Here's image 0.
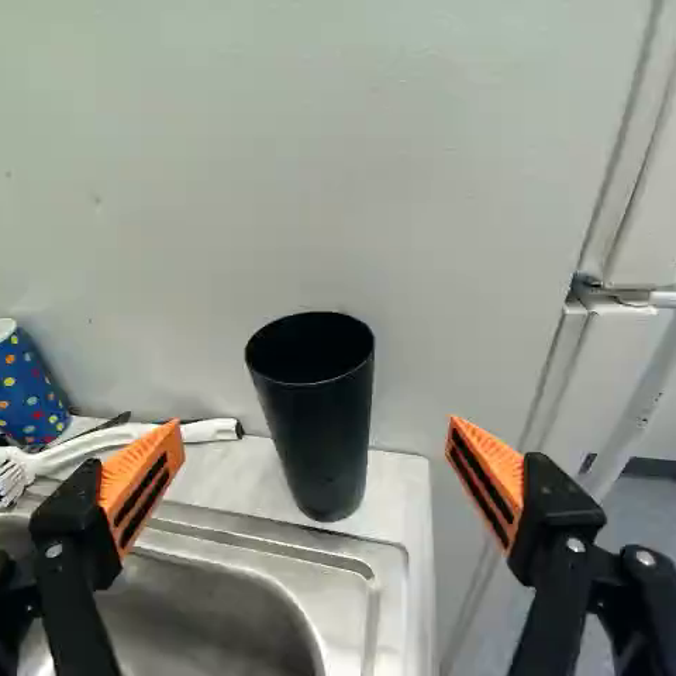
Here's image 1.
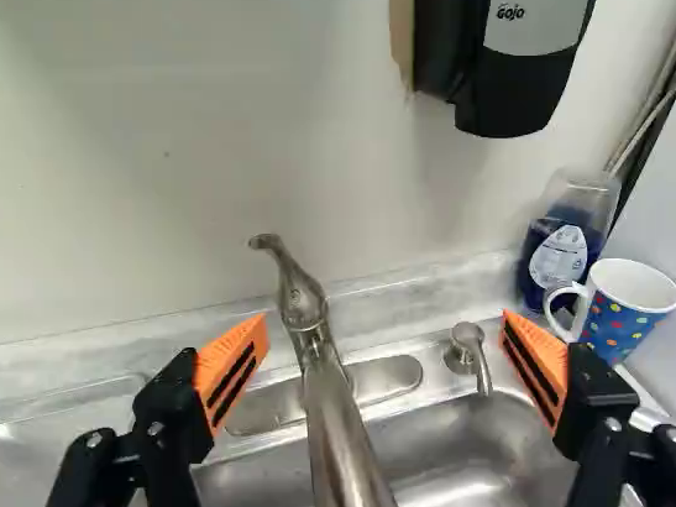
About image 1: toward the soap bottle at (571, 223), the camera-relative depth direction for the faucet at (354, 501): farther
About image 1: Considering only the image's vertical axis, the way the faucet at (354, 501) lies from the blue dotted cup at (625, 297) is down.
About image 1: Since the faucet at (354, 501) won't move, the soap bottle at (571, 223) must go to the left in the image to meet it.
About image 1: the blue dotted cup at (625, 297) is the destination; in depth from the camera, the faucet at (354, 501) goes farther
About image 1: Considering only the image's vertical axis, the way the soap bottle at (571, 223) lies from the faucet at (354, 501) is up.
